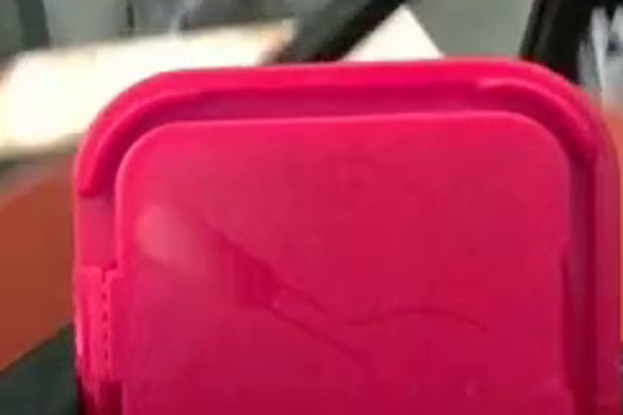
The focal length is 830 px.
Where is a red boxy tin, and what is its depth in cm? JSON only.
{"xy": [357, 339], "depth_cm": 7.1}
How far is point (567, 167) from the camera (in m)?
0.070
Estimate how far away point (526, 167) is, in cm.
7.0
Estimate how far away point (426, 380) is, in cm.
7.1
